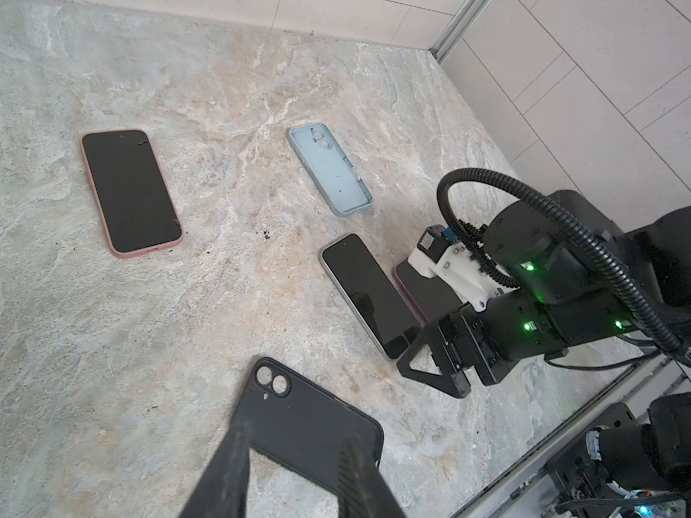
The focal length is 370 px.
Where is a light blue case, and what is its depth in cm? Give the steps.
Location: (319, 152)
Edges: (303, 125), (356, 211)
Size in pixels = √((356 - 303)² + (211 - 125)²) = 101 px
Physical size ≈ 15.0 cm
Depth = focal length · physical size / size in pixels = 370 · 15.0 / 101 = 55.0 cm
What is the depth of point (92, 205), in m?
0.39
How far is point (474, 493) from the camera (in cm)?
39.0
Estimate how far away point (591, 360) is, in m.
0.56
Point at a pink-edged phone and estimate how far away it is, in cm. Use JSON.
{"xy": [142, 226], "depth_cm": 38.7}
